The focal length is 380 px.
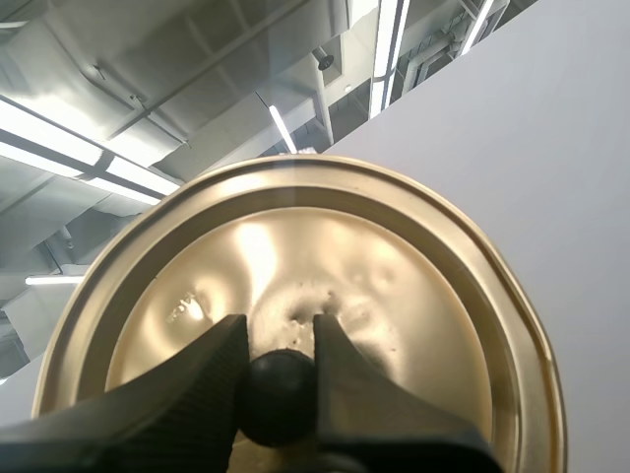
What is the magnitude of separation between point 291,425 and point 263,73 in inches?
91.54

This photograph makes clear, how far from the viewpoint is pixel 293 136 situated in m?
2.926

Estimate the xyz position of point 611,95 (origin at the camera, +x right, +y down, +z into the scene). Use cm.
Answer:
(32.8, -15.9, 42.9)

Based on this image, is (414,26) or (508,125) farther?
(414,26)

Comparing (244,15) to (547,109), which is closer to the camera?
(547,109)

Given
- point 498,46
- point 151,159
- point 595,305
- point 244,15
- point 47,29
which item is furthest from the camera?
point 151,159

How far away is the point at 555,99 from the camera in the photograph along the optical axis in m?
0.443

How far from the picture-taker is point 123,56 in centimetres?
168.3

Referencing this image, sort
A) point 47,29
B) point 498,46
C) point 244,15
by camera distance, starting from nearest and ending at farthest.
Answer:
point 498,46
point 47,29
point 244,15

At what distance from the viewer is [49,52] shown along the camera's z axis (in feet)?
4.996

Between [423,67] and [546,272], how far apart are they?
10.812ft

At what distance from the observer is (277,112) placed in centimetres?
258.3

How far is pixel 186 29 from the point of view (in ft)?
5.644

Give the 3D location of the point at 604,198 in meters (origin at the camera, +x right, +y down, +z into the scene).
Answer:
(0.301, -0.039, 0.403)

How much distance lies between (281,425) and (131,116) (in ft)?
7.249

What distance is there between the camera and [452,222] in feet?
0.448

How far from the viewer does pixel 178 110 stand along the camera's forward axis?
2.100 m

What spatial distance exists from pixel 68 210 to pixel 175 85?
3.275ft

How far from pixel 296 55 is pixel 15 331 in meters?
2.714

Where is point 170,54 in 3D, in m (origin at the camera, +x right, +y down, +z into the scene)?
(-0.712, -0.851, 1.786)

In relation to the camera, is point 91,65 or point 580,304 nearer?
point 580,304

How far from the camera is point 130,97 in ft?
6.135

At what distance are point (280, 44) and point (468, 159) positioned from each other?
6.297 ft
